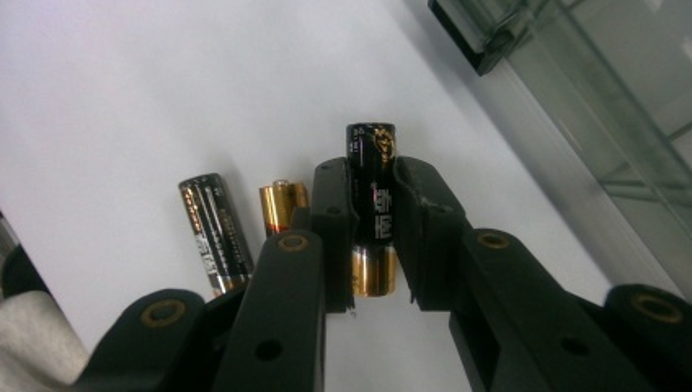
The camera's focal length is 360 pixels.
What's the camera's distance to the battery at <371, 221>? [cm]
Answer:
9.2
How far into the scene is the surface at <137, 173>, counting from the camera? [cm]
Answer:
13.3
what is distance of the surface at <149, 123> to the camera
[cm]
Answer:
13.1
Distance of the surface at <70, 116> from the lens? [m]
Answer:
0.138
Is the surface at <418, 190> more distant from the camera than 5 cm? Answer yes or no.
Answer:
Yes.
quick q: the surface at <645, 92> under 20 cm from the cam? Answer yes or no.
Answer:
Yes.
